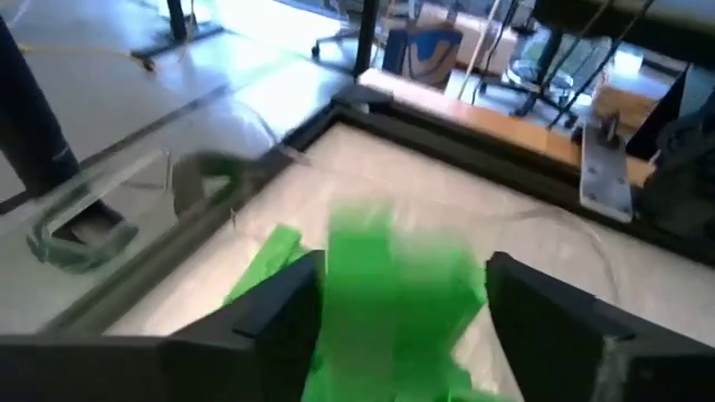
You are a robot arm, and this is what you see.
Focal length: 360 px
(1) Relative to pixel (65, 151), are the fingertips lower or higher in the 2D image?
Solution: Lower.
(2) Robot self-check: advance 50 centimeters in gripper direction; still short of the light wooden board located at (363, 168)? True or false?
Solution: False.
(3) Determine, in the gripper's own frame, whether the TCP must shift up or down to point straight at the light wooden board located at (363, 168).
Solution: Down.
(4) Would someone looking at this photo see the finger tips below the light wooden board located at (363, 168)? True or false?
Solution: True.
